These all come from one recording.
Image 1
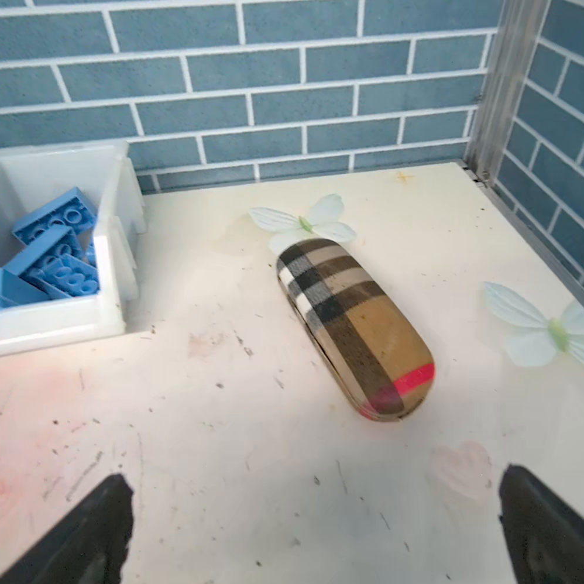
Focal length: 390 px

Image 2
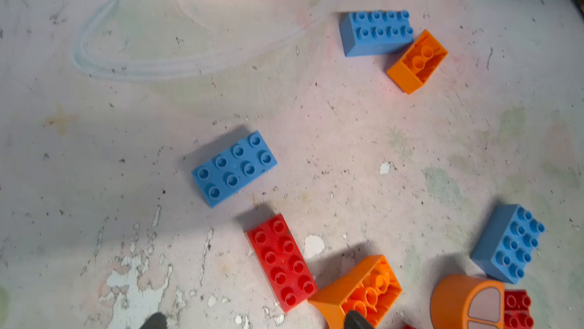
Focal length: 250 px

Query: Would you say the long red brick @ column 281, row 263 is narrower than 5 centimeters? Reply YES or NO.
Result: YES.
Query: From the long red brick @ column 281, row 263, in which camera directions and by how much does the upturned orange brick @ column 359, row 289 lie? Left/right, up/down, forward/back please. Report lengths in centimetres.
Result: Right by 6.2 centimeters, down by 2.1 centimeters and forward by 0.4 centimeters.
